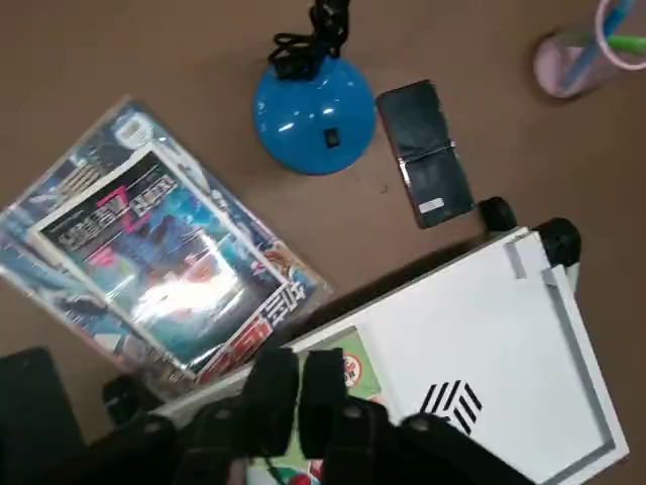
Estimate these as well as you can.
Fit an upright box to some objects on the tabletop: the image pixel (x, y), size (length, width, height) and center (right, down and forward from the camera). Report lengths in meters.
comic book in plastic: [157, 251], [0.208, 0.149, 0.051], [-0.157, 0.021, 0.398] m

